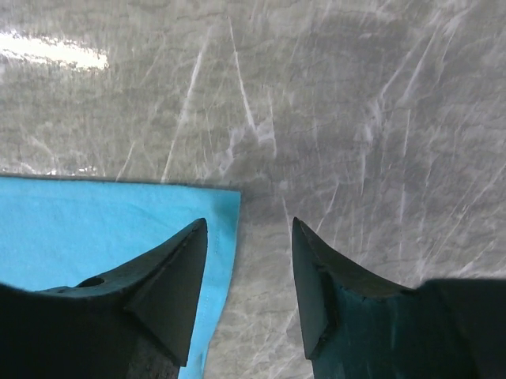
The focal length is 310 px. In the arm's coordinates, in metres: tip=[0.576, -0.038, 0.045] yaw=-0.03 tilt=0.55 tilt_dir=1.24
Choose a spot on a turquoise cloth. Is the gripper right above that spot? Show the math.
Turquoise cloth: at (67, 230)
Where the gripper would land: (241, 206)
Offset right in the picture ~ -0.092 m
Offset up in the picture ~ -0.007 m
Picture right, in the arm's axes = (cos(yaw), sin(yaw)) = (cos(-0.03), sin(-0.03)) = (1.000, -0.030)
Picture up, in the arm's axes = (-sin(yaw), cos(yaw)) = (0.030, 1.000)
Move = offset right * picture right + offset up * picture up = -0.092 * (1.000, -0.030) + (-0.007) * (0.030, 1.000) = (-0.092, -0.004) m
New position = tip + move = (0.576, -0.038) + (-0.092, -0.004) = (0.484, -0.042) m
Length of the move = sqrt((-0.092)**2 + (-0.004)**2) = 0.092 m
Lined up (within 0.02 m)? 0.092 >= 0.02, so no
